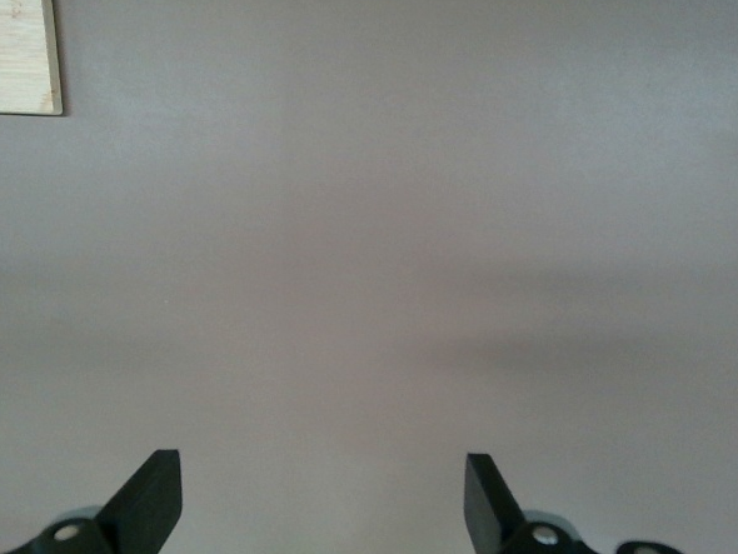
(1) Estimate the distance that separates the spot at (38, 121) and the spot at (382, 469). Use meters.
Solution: approx. 0.563 meters
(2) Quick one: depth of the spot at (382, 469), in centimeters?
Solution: approx. 60.8 centimeters
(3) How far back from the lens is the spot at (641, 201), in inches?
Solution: approx. 21.1 inches
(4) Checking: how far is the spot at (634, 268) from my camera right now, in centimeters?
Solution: approx. 55.3 centimeters
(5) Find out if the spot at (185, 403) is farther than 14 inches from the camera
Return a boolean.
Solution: true
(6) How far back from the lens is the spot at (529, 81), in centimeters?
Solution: approx. 50.9 centimeters
